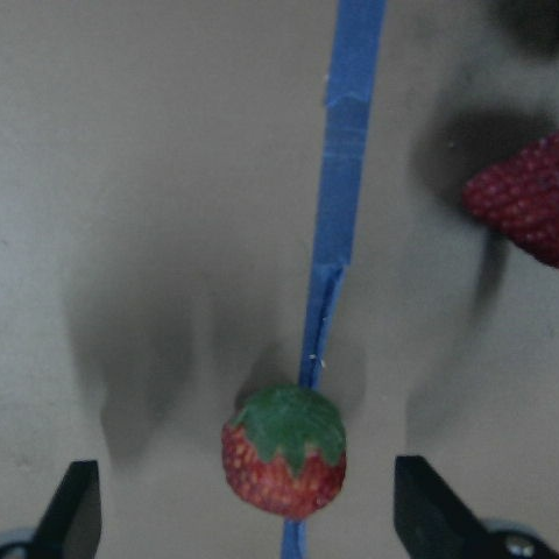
relative position of the strawberry @ (285, 439) wrt fingertips in gripper coords
Give it in m. right 0.008, up 0.024 and back 0.031
